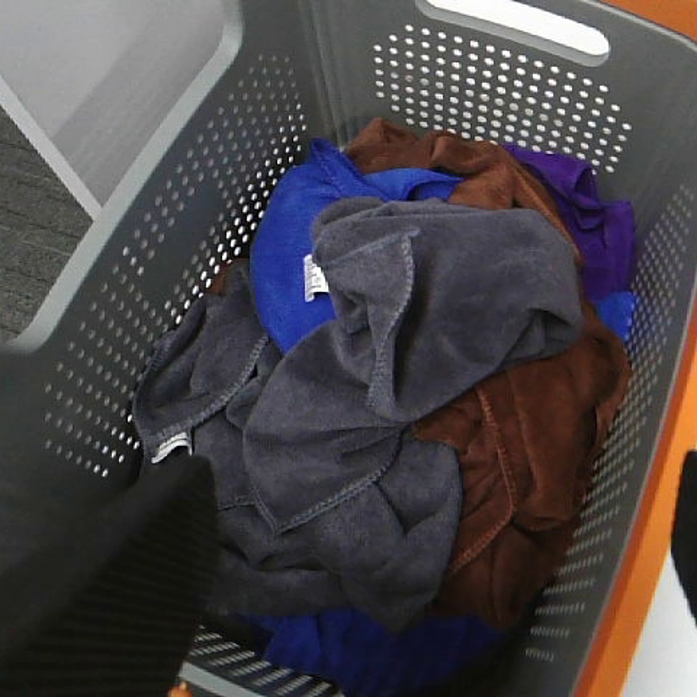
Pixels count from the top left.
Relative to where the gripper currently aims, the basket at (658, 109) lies 13 cm to the right and 4 cm up.
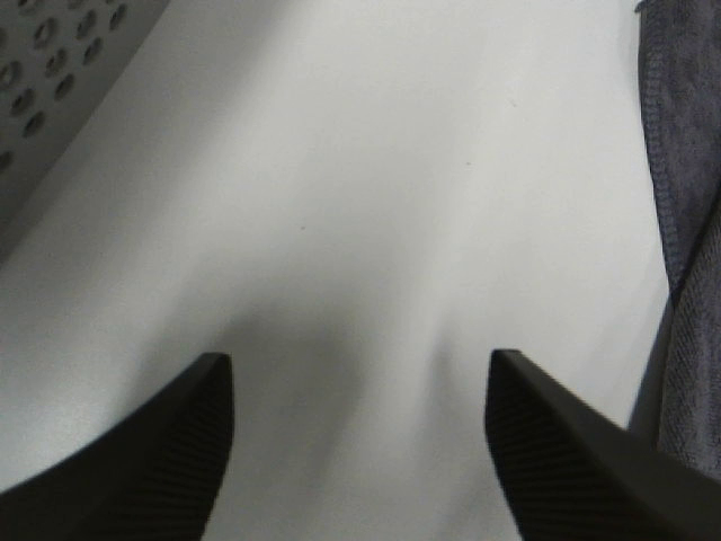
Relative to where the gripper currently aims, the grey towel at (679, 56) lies 13 cm to the right and 6 cm up.
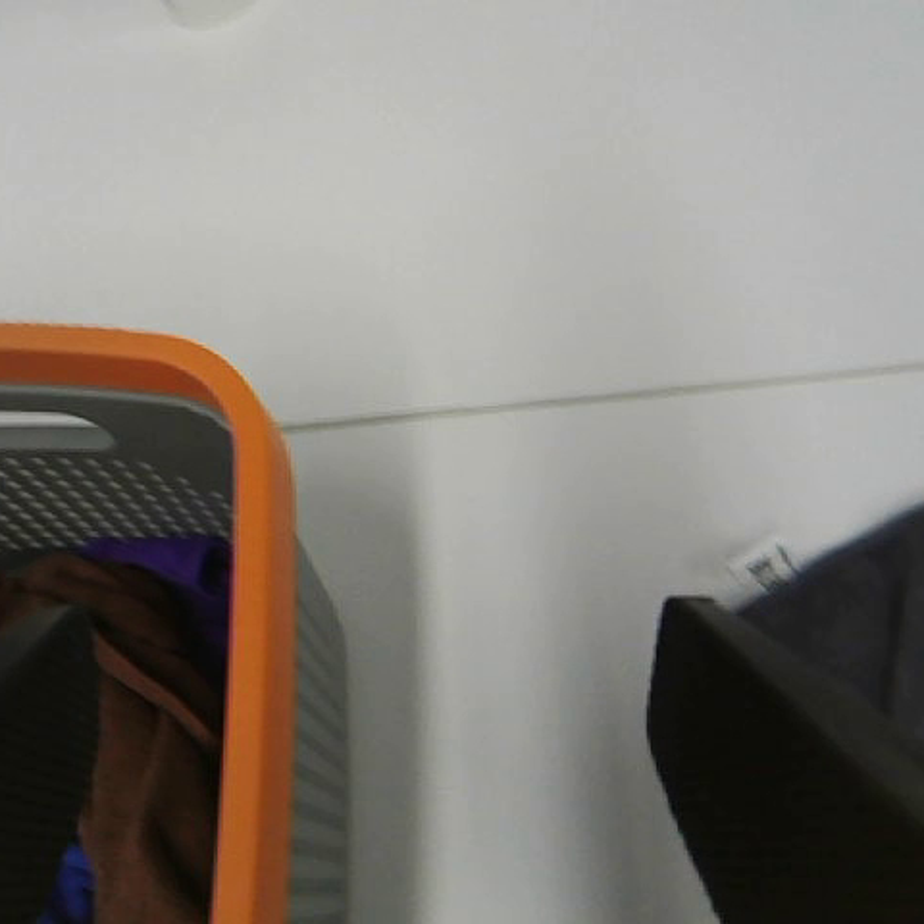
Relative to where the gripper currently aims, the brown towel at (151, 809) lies 7 cm to the left and 15 cm down.
